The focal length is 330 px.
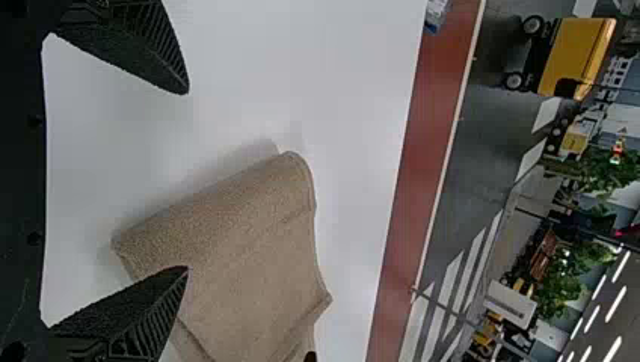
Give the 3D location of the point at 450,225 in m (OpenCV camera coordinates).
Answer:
(1.525, 0.536, 3.815)

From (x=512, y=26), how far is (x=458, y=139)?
1.272 meters

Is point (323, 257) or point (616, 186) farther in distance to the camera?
point (616, 186)

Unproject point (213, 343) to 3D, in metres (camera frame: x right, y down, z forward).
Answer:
(-0.113, 0.174, 0.345)

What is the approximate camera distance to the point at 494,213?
548.0cm

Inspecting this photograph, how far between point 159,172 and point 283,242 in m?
0.164

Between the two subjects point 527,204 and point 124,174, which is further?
point 527,204

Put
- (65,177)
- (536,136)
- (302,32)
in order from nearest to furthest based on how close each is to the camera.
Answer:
(65,177)
(302,32)
(536,136)

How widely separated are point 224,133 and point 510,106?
461.8cm

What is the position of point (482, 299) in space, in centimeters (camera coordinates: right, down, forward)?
(339.3, 251.0, 679.6)

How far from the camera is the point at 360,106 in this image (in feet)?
1.361

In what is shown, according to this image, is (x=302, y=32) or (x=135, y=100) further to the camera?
(x=302, y=32)

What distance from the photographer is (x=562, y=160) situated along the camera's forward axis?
7.261 m

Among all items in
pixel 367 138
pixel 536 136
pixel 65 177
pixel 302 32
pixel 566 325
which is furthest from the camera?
pixel 566 325

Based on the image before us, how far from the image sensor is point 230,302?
34.4 centimetres

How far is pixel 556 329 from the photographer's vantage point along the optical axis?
852.0 cm

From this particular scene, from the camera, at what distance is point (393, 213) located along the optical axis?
2.576 metres

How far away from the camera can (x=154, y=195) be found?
0.260 m

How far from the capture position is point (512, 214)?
632.5 centimetres

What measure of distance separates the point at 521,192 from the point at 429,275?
3.743 meters

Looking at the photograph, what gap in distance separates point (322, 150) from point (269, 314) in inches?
8.34

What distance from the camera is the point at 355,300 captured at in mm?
598

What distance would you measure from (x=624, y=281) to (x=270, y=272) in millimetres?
11000
